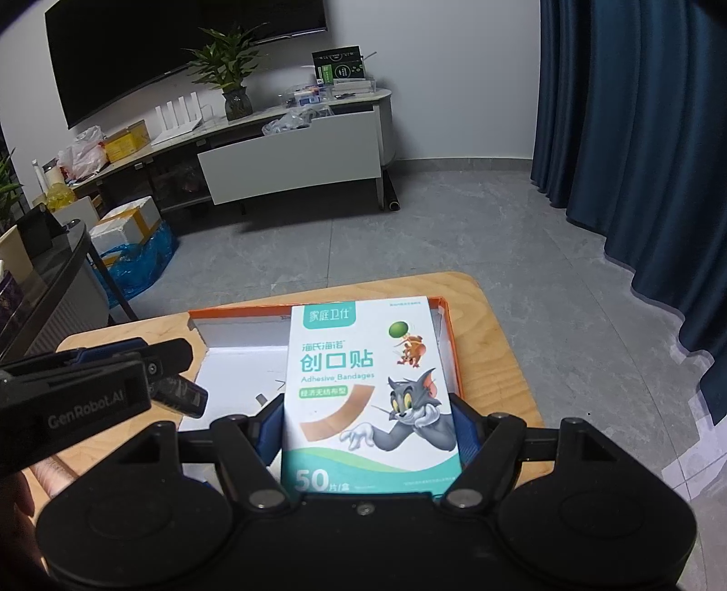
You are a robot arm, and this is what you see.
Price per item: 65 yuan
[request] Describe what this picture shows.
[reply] A black gripper holds a box of adhesive bandages with a cartoon cat and mouse on it above an open box on a wooden surface, in a room with a tiled floor, a low cabinet and a dark blue curtain.
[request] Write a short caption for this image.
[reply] Gripper holding a bandage box
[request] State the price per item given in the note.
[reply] The price per item is 65 yuan.
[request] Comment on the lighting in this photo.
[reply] The room is evenly but somewhat dimly lit, and the item in front is clear enough to read.
[request] In this picture, how far from the camera is the bandage carton at [369, 391]? In centimetres, please. Digits only.
[reply] 12.7
